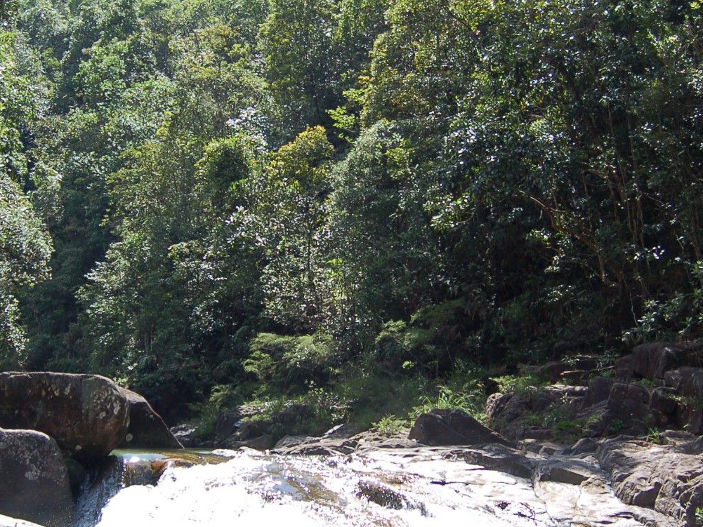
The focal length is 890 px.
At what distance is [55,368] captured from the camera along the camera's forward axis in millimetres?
32472

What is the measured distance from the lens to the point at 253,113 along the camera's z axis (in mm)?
31831

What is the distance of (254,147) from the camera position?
1102 inches

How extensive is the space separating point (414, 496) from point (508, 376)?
7471mm

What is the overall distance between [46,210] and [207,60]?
9130 millimetres

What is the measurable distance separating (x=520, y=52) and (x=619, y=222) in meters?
3.58

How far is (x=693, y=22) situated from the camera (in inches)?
582

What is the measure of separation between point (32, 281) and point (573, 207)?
12605 millimetres

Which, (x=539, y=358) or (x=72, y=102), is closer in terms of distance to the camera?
(x=539, y=358)

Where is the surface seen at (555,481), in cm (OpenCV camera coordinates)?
(252, 271, 1117)

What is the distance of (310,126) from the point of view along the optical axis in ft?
101

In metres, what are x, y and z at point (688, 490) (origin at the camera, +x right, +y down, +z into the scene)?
(3.53, 2.39, 9.52)

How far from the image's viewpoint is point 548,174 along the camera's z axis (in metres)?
16.3

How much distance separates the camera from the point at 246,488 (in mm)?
10293

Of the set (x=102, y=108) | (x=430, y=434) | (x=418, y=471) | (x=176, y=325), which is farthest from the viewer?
(x=102, y=108)

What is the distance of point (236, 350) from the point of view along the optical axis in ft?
83.7

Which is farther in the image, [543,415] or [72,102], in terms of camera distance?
[72,102]

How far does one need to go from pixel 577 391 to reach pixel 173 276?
15.1 m

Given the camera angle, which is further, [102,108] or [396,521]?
[102,108]

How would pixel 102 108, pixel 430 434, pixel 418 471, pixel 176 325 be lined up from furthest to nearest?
pixel 102 108 > pixel 176 325 > pixel 430 434 > pixel 418 471

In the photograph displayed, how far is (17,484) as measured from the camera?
420 inches

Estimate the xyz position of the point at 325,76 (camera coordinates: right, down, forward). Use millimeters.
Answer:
(-964, -6779, 32401)

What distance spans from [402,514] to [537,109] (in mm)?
9998
